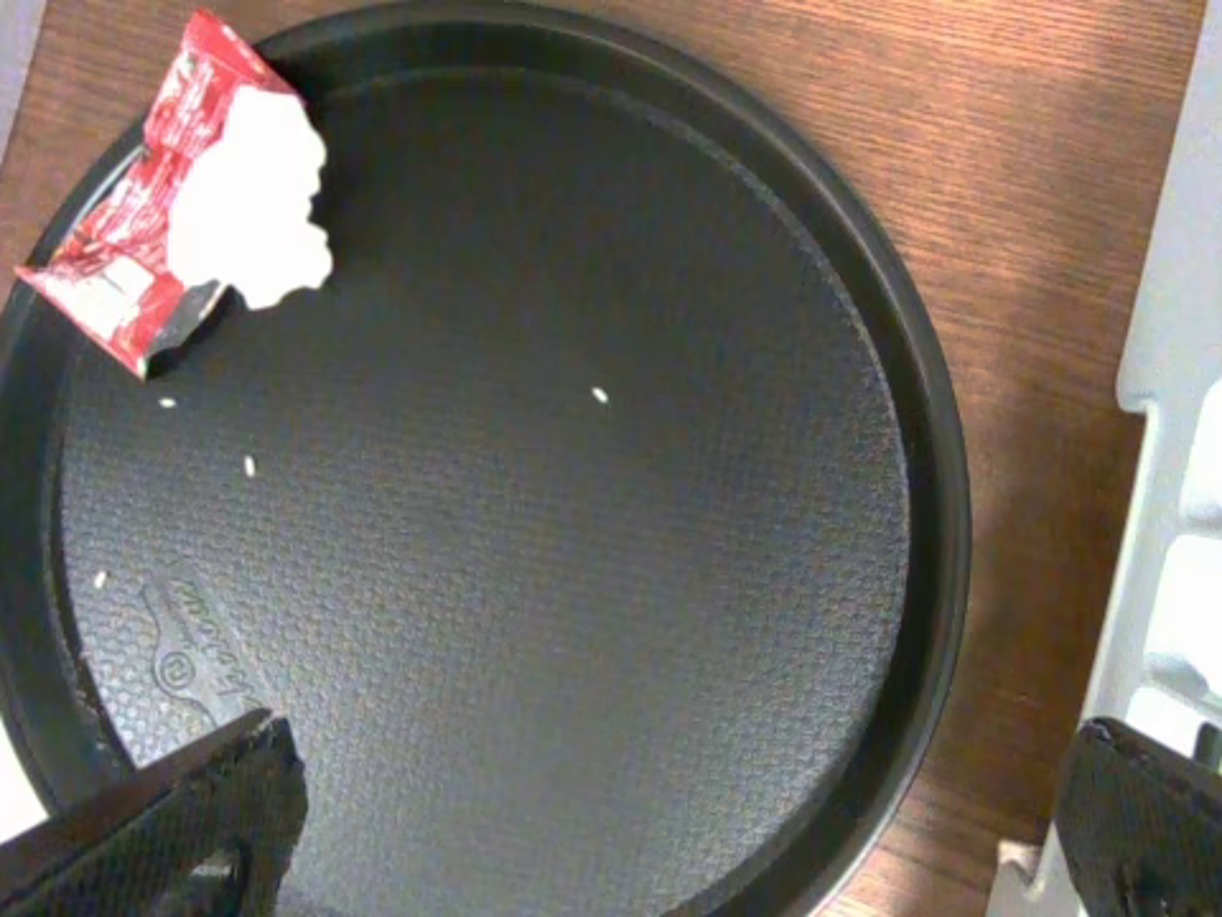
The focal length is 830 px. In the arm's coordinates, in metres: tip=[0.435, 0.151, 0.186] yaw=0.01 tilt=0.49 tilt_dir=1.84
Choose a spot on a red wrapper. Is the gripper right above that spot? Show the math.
Red wrapper: pixel (108, 281)
Where the gripper would land: (757, 586)
Gap right in the picture ~ -0.235 m
Gap up in the picture ~ 0.106 m
Picture right, in the arm's axes = (cos(yaw), sin(yaw)) = (cos(0.01), sin(0.01)) = (1.000, 0.010)
Picture up, in the arm's axes = (-sin(yaw), cos(yaw)) = (-0.010, 1.000)
Move = gap right * picture right + gap up * picture up = -0.235 * (1.000, 0.010) + 0.106 * (-0.010, 1.000) = (-0.236, 0.104) m
New position = tip + move = (0.435, 0.151) + (-0.236, 0.104) = (0.199, 0.255) m
Length of the move = sqrt((-0.236)**2 + 0.104**2) = 0.258 m
Lined up (within 0.02 m)? 0.258 >= 0.02, so no
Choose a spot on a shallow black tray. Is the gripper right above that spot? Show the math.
Shallow black tray: pixel (571, 574)
Where the gripper would land: (757, 586)
Gap right in the picture ~ -0.065 m
Gap up in the picture ~ 0.003 m
Picture right, in the arm's axes = (cos(yaw), sin(yaw)) = (cos(0.01), sin(0.01)) = (1.000, 0.010)
Picture up, in the arm's axes = (-sin(yaw), cos(yaw)) = (-0.010, 1.000)
Move = gap right * picture right + gap up * picture up = -0.065 * (1.000, 0.010) + 0.003 * (-0.010, 1.000) = (-0.065, 0.002) m
New position = tip + move = (0.435, 0.151) + (-0.065, 0.002) = (0.370, 0.153) m
Length of the move = sqrt((-0.065)**2 + 0.002**2) = 0.065 m
Lined up (within 0.02 m)? 0.065 >= 0.02, so no
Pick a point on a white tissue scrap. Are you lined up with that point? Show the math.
White tissue scrap: pixel (243, 238)
Where the gripper would land: (757, 586)
Gap right in the picture ~ -0.173 m
Gap up in the picture ~ 0.117 m
Picture right, in the arm's axes = (cos(yaw), sin(yaw)) = (cos(0.01), sin(0.01)) = (1.000, 0.010)
Picture up, in the arm's axes = (-sin(yaw), cos(yaw)) = (-0.010, 1.000)
Move = gap right * picture right + gap up * picture up = -0.173 * (1.000, 0.010) + 0.117 * (-0.010, 1.000) = (-0.174, 0.115) m
New position = tip + move = (0.435, 0.151) + (-0.174, 0.115) = (0.261, 0.266) m
Length of the move = sqrt((-0.174)**2 + 0.115**2) = 0.209 m
Lined up (within 0.02 m)? 0.209 >= 0.02, so no
